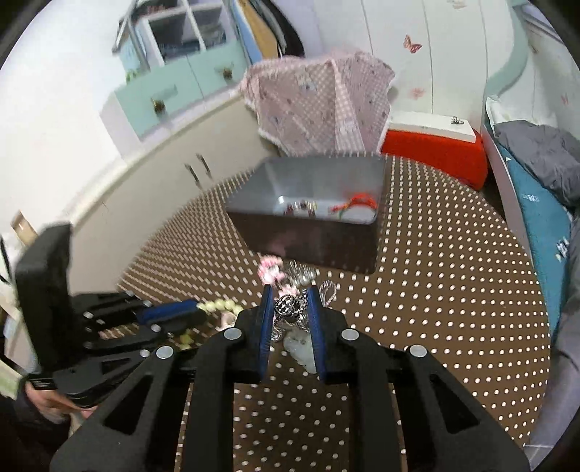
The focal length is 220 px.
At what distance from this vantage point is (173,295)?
0.795 feet

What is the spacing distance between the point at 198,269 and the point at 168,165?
2.144ft

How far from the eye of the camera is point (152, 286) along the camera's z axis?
0.26 m

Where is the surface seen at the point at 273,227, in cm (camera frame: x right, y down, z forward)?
(-1.4, -0.9, 20.0)

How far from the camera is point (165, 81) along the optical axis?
663 mm

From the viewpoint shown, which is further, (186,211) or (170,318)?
(186,211)

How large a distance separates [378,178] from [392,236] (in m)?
0.06

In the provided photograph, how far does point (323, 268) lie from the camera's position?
0.22 m

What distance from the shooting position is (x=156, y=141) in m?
0.71

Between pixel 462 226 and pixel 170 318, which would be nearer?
pixel 170 318

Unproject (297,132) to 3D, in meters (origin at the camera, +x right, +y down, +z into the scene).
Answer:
(0.040, -0.507, 1.015)

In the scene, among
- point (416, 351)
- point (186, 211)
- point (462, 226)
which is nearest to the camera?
point (416, 351)

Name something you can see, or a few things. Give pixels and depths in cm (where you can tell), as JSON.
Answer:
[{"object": "red cord bracelet", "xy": [357, 202]}, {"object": "silver chain", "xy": [288, 305]}, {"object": "box", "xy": [311, 217], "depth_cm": 17.1}]

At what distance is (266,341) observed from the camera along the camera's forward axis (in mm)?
80

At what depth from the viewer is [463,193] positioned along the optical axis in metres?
0.22

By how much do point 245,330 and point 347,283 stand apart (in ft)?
0.45

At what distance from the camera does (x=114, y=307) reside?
147mm

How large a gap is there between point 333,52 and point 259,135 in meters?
0.81
